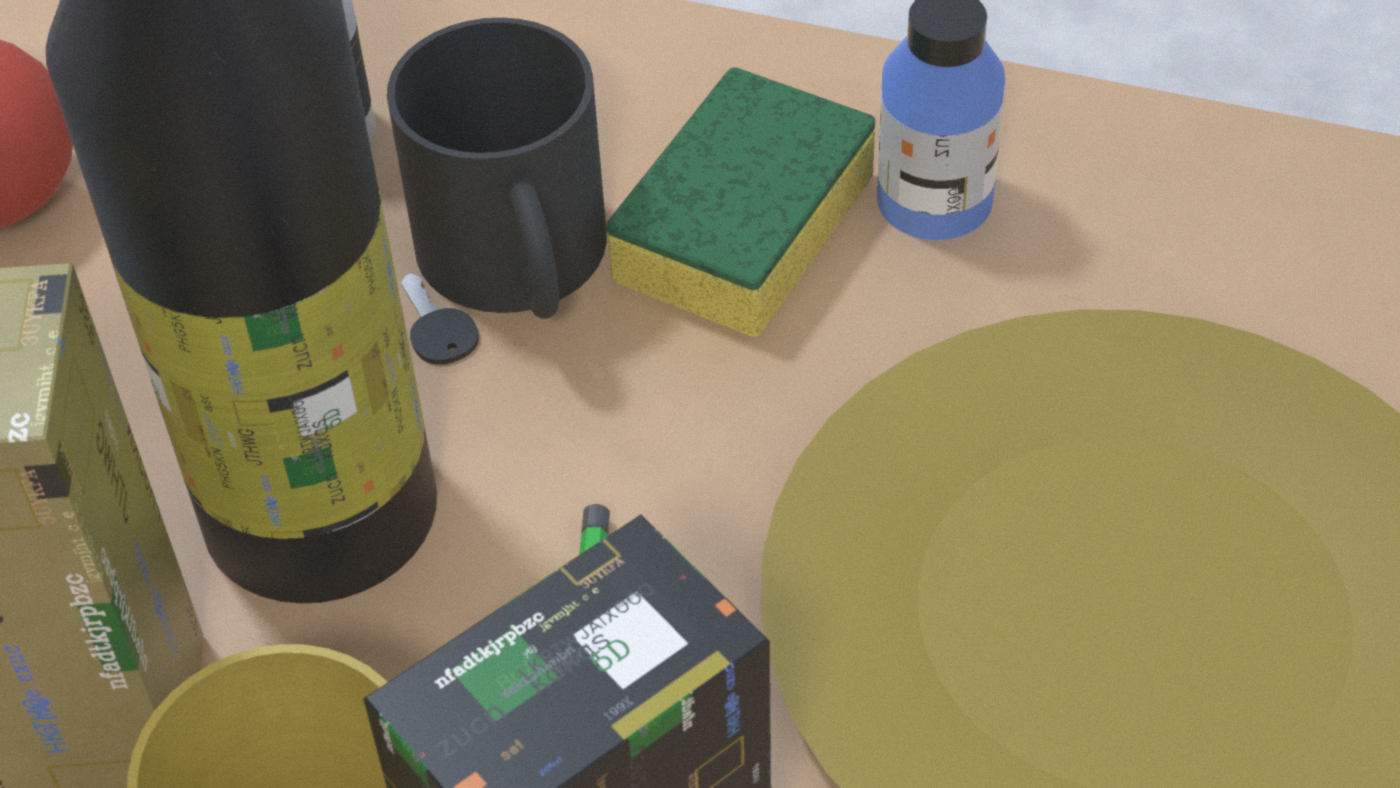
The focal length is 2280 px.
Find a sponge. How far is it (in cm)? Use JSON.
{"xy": [742, 200], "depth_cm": 89.9}
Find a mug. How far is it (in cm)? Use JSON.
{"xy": [502, 192], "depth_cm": 85.8}
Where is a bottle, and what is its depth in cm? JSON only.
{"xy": [940, 122], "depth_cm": 87.8}
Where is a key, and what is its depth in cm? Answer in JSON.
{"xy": [439, 328], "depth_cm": 90.1}
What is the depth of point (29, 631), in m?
0.691
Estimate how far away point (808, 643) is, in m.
0.790
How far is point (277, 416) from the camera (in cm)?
74.1
